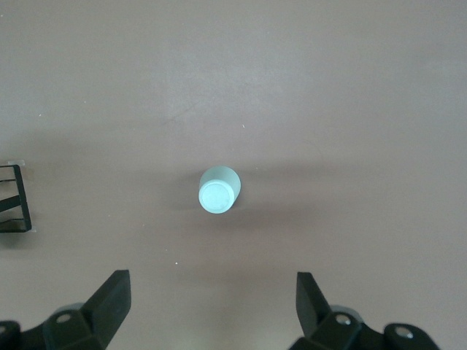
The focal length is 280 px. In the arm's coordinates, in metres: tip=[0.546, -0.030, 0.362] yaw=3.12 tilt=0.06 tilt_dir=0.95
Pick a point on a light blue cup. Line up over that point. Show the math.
Light blue cup: pixel (220, 182)
Where the gripper would land: (232, 182)
Error right in the picture ≈ -0.019 m
Error up in the picture ≈ 0.004 m
Picture right, in the arm's axes = (cos(yaw), sin(yaw)) = (cos(3.12), sin(3.12)) = (-1.000, 0.022)
Picture up, in the arm's axes = (-sin(yaw), cos(yaw)) = (-0.022, -1.000)
Move = error right × picture right + error up × picture up = -0.019 × (-1.000, 0.022) + 0.004 × (-0.022, -1.000) = (0.019, -0.004) m
Target = tip + move = (0.546, -0.030) + (0.019, -0.004) = (0.565, -0.034) m
Length of the move = √(0.019² + (-0.004)²) = 0.019 m
Lined up already (within 0.02 m)? 0.019 < 0.02, so yes
